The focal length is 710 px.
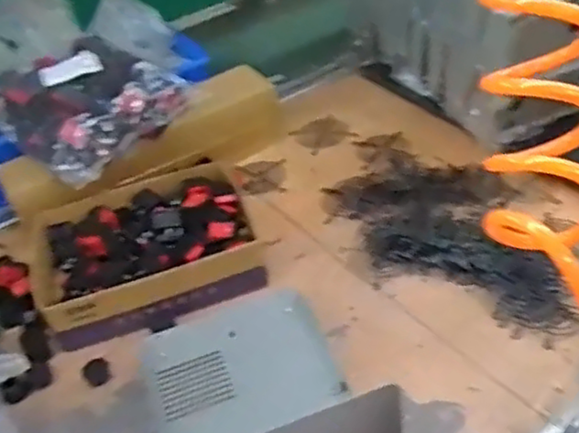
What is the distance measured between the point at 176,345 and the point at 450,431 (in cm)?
26.4

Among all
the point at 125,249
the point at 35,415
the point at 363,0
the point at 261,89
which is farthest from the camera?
the point at 363,0

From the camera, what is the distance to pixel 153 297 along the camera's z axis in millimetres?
699

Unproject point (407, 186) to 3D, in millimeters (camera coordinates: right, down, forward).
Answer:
(136, -34, 809)

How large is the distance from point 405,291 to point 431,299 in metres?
0.030

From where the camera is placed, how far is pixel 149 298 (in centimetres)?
69.9

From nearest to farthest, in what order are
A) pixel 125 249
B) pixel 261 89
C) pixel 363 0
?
pixel 125 249
pixel 261 89
pixel 363 0

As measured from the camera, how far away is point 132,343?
2.273 ft

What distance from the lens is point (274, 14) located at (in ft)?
4.366

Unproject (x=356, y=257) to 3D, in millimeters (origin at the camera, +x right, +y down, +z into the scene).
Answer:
(72, 44, 740)

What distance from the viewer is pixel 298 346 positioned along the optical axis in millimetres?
647

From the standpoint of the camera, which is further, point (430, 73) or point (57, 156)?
point (430, 73)

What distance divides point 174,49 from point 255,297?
0.451 metres

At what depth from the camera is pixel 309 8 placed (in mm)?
1342

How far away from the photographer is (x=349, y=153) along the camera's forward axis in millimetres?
901

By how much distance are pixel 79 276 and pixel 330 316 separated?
0.261 metres

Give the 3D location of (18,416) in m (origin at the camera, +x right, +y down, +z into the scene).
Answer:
(-0.233, 0.176, 0.644)

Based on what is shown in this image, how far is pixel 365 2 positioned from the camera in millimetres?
1104

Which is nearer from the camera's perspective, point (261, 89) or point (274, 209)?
point (274, 209)

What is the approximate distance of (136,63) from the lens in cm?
83.2

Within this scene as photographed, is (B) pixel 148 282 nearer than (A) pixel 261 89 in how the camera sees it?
Yes

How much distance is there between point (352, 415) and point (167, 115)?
1.714 ft

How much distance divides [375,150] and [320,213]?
0.138 metres
